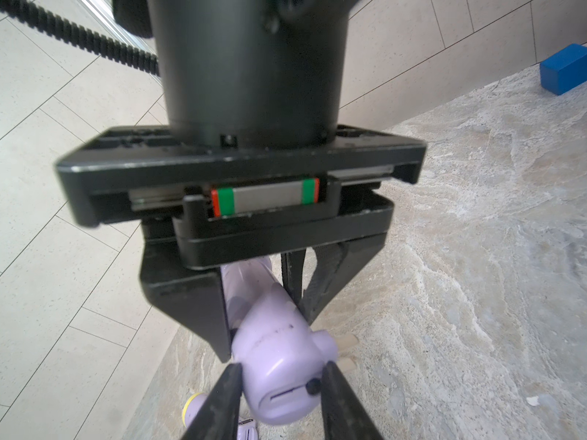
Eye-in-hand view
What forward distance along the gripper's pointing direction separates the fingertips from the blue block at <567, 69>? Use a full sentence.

In the pointing direction, the distance still to close between the jaws and the blue block at <567, 69> is 24.0 cm.

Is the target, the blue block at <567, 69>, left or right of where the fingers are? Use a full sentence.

To reach the blue block at <567, 69>, the hand has to go right.

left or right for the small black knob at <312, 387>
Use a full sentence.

In this image, the small black knob at <312, 387> sits on the gripper's right.

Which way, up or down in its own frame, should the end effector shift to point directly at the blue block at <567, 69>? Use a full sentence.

In the end effector's frame, the vertical direction toward the blue block at <567, 69> is up.

